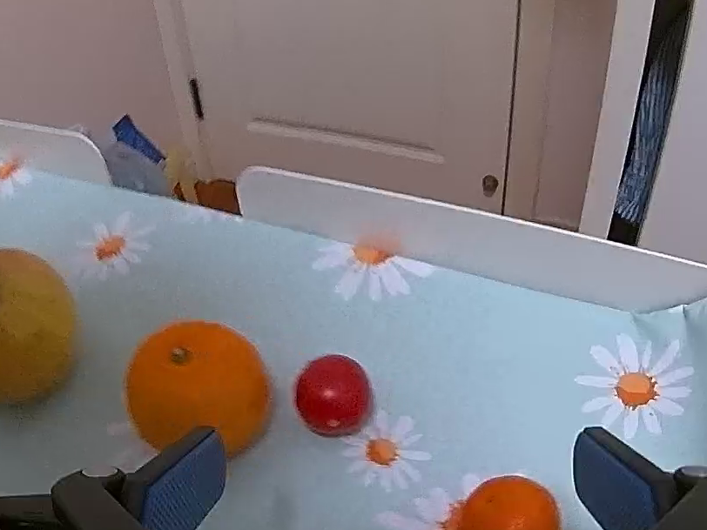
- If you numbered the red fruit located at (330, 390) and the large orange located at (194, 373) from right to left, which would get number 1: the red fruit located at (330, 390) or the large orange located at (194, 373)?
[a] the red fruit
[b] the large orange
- [a]
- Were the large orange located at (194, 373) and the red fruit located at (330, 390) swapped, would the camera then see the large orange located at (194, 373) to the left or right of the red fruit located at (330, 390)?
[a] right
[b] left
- [a]
